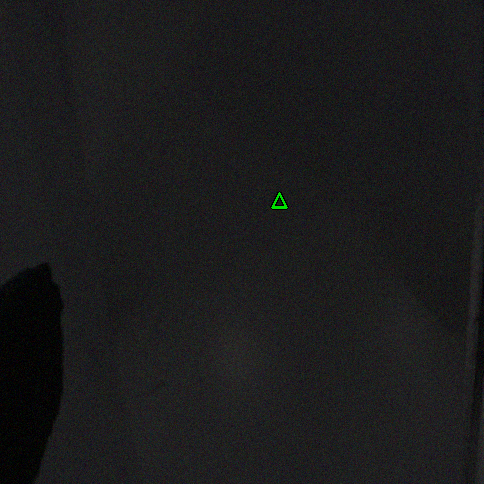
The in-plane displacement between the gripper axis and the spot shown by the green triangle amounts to 0.0 inches to the right and 0.5 inches up.
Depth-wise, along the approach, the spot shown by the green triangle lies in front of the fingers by 0.5 inches.
